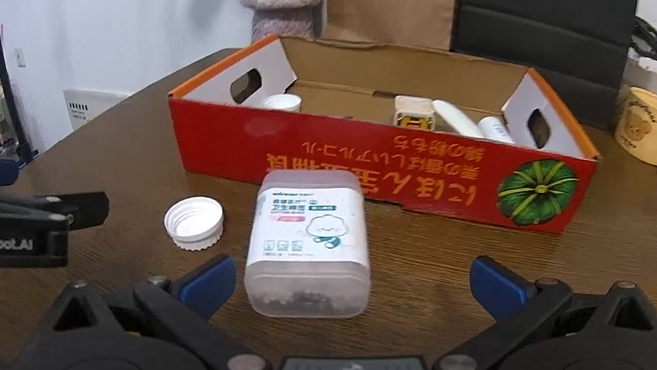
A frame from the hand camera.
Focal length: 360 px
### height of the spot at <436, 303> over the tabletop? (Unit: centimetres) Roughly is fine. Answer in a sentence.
It's 0 centimeters up.

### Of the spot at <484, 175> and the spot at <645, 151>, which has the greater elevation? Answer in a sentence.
The spot at <484, 175> is higher.

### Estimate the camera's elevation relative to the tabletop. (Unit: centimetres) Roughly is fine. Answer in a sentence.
It's 17 centimeters up.

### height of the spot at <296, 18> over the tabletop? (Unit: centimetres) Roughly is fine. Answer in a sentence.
It's 8 centimeters up.

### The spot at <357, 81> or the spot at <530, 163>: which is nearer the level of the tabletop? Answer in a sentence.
It's the spot at <357, 81>.

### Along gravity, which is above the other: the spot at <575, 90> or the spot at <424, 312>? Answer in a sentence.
The spot at <575, 90> is higher.

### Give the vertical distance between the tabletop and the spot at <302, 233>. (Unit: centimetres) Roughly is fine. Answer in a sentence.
Its height is 4 centimeters.

